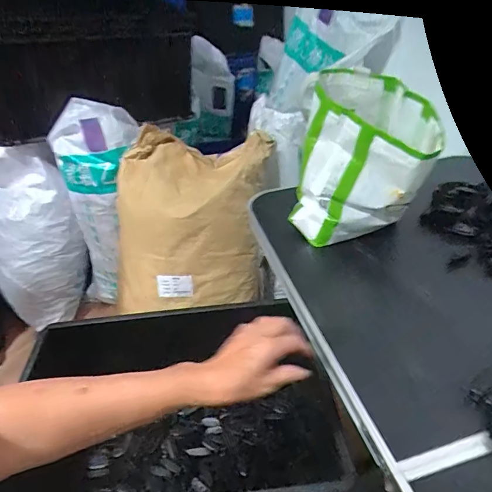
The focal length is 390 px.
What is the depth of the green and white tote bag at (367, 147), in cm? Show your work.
Endpoints: (332, 68), (332, 244)
True span ≈ 28.9 cm
Span in the image = 244 − 68 = 176 px
Distance from the camera = focal length × true span ÷ span in the image = 390 × 28.9 ÷ 176 = 64.0 cm
